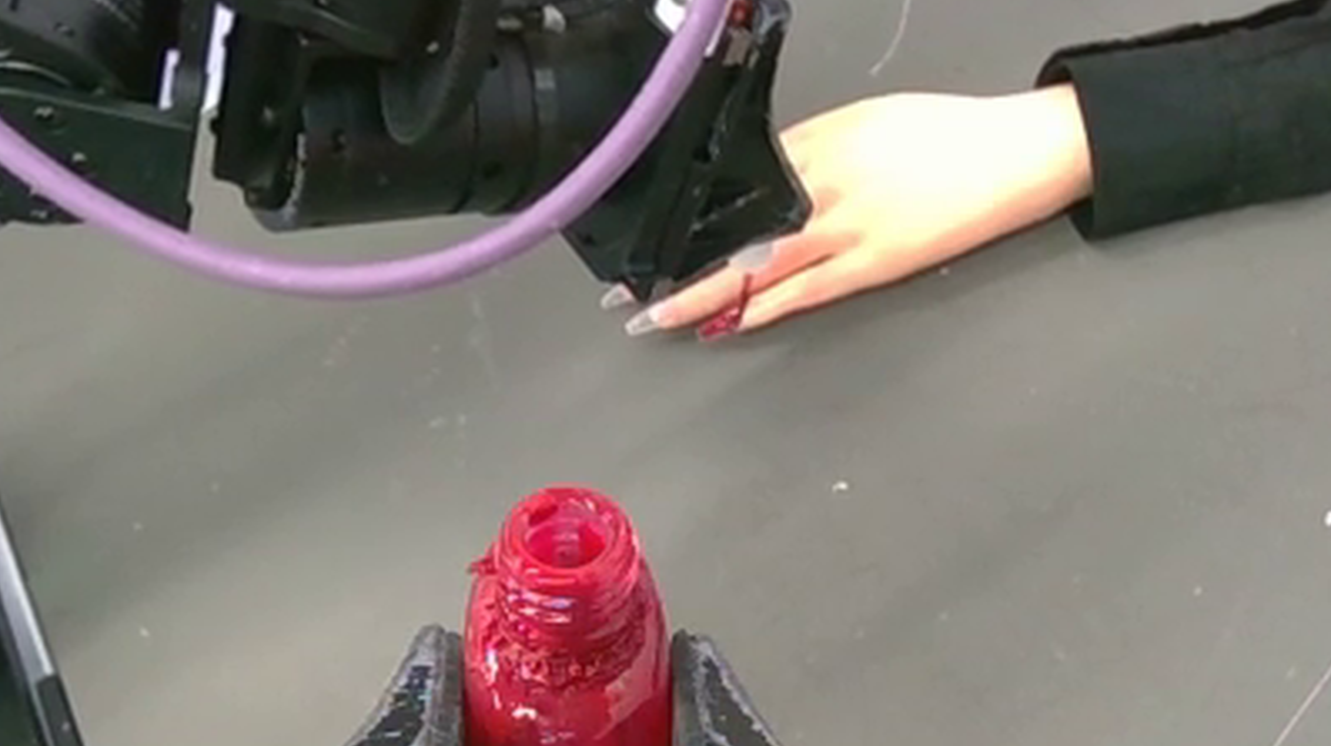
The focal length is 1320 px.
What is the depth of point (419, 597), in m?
0.492
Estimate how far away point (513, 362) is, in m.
0.545
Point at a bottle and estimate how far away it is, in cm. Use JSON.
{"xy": [563, 627], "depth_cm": 11.7}
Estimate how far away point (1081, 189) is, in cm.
50.0
